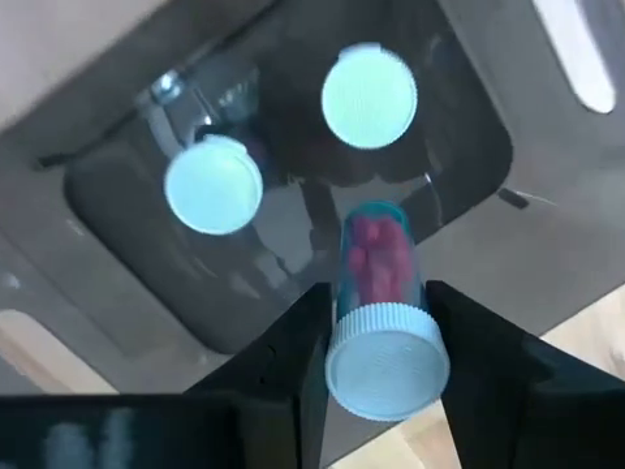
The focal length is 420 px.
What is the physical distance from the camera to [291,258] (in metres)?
0.201

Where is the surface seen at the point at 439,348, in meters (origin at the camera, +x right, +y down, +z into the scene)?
(0.024, 0.022, 0.080)

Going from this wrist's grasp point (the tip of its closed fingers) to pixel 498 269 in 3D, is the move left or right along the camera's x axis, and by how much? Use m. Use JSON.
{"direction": "right", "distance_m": 0.054}

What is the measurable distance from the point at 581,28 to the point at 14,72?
232 millimetres

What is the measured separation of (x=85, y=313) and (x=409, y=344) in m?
0.181

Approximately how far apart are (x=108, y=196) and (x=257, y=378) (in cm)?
15.7

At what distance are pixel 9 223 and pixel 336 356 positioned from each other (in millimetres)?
179

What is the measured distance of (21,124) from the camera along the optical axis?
7.12 inches

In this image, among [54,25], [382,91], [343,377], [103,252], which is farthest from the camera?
[103,252]

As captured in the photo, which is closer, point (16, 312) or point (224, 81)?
point (224, 81)

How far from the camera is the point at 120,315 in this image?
8.23 inches

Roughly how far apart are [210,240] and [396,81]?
0.117 meters

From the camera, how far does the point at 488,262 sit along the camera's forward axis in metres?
0.166

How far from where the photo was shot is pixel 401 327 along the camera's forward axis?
0.079 metres

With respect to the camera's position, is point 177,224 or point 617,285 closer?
point 617,285

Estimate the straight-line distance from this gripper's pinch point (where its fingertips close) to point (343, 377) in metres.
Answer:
0.030

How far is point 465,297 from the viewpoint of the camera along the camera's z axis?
9.3 cm

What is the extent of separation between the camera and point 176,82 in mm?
176

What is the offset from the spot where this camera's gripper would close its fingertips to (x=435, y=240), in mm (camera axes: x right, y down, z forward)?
(39, -15, 89)

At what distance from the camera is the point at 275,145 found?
0.185 m

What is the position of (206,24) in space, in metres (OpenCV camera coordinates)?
(-0.041, -0.083, 0.169)

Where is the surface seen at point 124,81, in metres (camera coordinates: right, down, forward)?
(-0.075, -0.062, 0.176)

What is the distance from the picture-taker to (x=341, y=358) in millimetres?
82

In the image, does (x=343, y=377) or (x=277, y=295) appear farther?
(x=277, y=295)

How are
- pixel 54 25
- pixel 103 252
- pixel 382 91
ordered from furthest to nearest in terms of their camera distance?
pixel 103 252 > pixel 54 25 > pixel 382 91

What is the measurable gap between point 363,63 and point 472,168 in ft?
0.317

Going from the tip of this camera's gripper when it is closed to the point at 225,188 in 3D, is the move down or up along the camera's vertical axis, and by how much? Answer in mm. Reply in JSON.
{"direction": "up", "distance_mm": 31}
